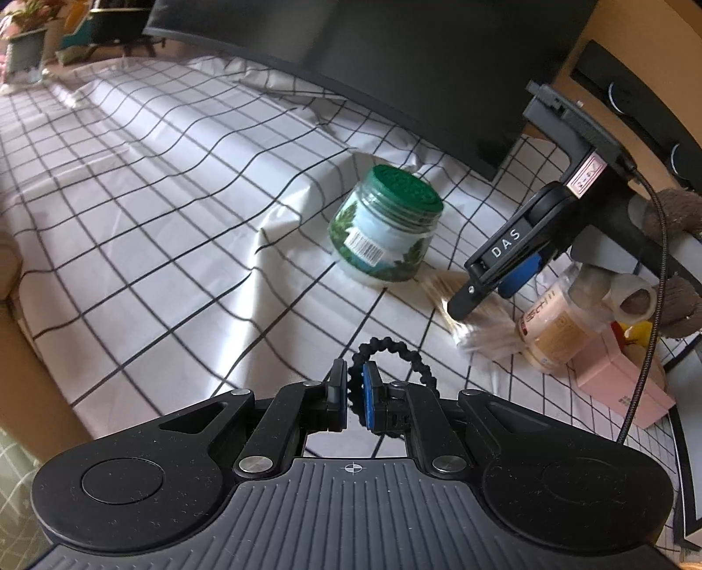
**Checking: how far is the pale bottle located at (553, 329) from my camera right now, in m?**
0.268

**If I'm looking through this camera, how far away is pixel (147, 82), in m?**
0.319

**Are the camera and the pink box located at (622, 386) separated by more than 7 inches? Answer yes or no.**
yes

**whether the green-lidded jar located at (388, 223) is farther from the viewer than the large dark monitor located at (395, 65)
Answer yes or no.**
no

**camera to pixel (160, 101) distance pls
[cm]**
29.8

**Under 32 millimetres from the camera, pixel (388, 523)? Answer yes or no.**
no

